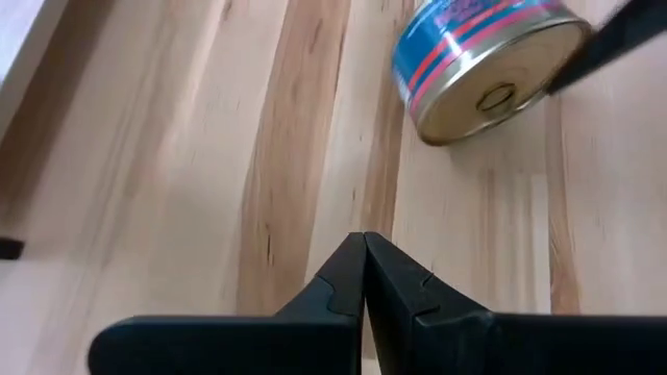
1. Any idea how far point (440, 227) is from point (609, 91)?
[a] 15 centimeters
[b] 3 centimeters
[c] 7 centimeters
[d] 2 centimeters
a
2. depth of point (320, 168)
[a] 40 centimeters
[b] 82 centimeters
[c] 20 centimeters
c
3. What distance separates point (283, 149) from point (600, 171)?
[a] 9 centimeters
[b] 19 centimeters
b
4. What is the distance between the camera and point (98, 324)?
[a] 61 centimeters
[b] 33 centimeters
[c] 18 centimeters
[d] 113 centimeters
c
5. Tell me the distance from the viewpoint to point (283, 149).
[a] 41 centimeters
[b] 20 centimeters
b
